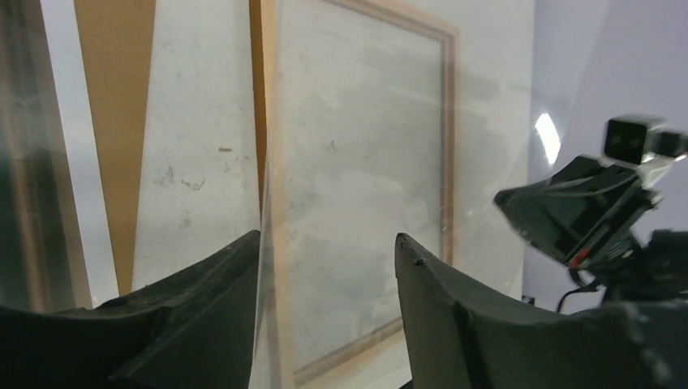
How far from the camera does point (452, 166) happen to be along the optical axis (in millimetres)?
571

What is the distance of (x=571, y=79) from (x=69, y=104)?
0.887 m

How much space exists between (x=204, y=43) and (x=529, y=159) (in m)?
0.735

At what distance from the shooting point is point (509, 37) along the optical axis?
26.85 inches

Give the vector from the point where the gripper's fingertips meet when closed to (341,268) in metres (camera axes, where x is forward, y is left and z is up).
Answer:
(0.270, -0.004, -0.066)

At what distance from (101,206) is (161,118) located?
0.260ft

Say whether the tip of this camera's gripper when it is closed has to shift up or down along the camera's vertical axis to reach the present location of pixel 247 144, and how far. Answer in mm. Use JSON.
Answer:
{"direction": "up", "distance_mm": 67}

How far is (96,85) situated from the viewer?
241 millimetres

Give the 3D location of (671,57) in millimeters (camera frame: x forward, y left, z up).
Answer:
(642, -608, 262)

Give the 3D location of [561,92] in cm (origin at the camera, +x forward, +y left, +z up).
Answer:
(77.5, -49.1, 23.7)

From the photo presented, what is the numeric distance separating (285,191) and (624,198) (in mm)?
315

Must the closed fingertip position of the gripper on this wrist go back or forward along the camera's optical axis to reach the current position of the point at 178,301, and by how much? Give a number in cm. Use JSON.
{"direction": "back", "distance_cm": 7.5}

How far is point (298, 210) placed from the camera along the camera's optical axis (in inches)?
14.61

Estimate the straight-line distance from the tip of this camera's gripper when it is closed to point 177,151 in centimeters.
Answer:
19.5

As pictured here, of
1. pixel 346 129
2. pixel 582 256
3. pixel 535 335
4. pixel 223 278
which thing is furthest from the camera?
pixel 346 129

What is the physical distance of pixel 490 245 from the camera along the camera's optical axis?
687 mm

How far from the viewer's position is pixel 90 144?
0.789 ft

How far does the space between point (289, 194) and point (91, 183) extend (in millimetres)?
169

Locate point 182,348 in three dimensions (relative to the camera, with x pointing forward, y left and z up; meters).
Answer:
(0.072, 0.033, -0.031)

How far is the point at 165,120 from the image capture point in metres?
0.277

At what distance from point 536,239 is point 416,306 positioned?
0.271m

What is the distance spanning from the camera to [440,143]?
54.4 centimetres

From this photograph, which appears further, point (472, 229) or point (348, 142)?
point (472, 229)

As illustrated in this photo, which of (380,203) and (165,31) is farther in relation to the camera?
(380,203)

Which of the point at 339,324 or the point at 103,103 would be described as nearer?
the point at 103,103

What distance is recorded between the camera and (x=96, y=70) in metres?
0.240

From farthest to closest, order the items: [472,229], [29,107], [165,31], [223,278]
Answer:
[472,229]
[165,31]
[29,107]
[223,278]
